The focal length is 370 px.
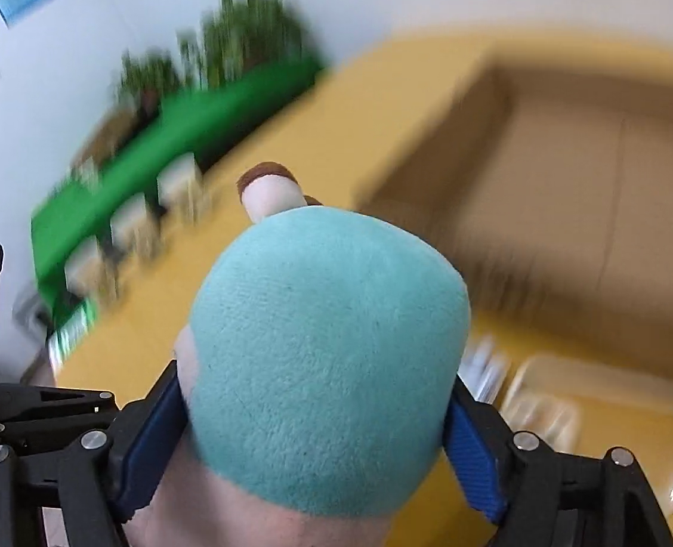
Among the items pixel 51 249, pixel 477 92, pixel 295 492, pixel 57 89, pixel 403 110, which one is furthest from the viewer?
pixel 57 89

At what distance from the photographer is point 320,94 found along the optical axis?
0.717 m

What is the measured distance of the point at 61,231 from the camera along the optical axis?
0.896 metres

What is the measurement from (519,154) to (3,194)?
234.3 centimetres

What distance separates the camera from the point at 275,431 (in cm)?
7.9

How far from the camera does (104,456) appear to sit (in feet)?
0.208

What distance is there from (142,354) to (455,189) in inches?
14.98

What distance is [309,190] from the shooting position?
17.92 inches

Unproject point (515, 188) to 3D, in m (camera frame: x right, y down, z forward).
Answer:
(0.172, -0.079, 0.315)

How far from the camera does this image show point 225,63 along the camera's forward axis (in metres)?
1.000

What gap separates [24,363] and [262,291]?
8.460 ft

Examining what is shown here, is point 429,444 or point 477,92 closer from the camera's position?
point 429,444

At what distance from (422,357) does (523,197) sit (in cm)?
27.9

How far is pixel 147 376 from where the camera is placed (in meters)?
0.341

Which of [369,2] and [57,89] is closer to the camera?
[369,2]

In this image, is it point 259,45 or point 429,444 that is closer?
point 429,444

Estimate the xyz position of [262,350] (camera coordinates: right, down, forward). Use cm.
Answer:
(-1.7, 1.8, 8.4)

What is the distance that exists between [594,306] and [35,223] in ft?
6.170

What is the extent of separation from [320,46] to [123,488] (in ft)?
4.522

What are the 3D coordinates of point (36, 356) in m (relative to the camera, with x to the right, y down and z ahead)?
(-1.906, 0.555, 1.733)

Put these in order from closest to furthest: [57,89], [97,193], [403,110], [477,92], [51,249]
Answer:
[477,92] < [403,110] < [51,249] < [97,193] < [57,89]

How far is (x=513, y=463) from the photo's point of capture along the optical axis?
2.82 inches

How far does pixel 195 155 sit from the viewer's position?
990 mm
